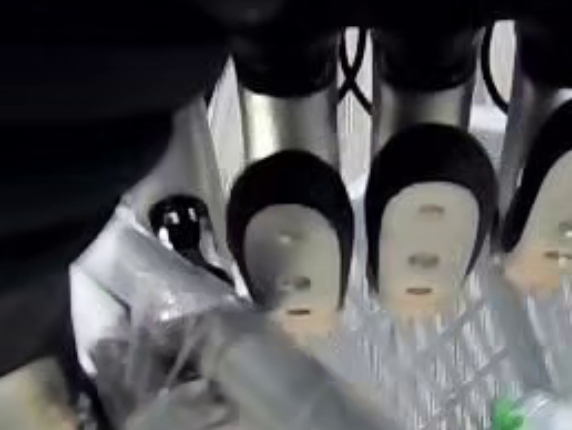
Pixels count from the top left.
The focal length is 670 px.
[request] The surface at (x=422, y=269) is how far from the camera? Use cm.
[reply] Approx. 11.7 cm
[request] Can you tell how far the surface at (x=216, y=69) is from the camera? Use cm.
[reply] Approx. 6.8 cm
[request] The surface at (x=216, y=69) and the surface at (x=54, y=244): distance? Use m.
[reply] Approx. 0.024 m
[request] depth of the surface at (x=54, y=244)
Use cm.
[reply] Approx. 7.0 cm
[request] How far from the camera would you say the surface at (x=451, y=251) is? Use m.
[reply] Approx. 0.114 m
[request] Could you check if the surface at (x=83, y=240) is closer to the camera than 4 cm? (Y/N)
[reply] N
